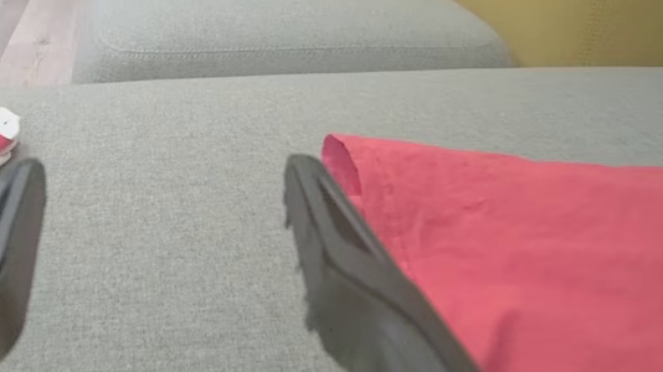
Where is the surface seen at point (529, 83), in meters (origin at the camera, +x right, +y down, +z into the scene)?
(0.167, -0.091, 0.583)

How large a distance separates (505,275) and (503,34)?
65.0cm

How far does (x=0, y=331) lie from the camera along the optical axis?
76mm

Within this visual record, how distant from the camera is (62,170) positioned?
0.381m

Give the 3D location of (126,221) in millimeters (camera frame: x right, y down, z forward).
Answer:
(-116, 23, 346)

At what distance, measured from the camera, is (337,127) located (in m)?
0.473

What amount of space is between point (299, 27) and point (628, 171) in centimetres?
46.0

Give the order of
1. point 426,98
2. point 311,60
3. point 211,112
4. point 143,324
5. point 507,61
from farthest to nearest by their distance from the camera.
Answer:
point 507,61
point 311,60
point 426,98
point 211,112
point 143,324

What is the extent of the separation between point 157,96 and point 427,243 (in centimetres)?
26.4

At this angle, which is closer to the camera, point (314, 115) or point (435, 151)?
point (435, 151)

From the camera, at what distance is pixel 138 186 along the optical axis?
0.376 meters

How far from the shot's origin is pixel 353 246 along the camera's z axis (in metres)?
0.087

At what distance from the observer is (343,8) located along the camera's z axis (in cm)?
82.1

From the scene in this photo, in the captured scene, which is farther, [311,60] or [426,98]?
[311,60]

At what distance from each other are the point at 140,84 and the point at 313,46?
29.6cm

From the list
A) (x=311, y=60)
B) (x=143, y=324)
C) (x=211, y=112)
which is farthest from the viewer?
(x=311, y=60)

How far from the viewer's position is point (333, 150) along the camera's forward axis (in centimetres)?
35.7

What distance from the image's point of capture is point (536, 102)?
1.804 feet

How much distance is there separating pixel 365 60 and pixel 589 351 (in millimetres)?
534

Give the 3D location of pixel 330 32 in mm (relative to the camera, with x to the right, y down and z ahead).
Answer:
(2, -189, 769)

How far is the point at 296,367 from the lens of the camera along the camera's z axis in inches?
11.42

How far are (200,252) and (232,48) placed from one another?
439 mm

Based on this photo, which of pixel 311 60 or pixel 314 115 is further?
pixel 311 60
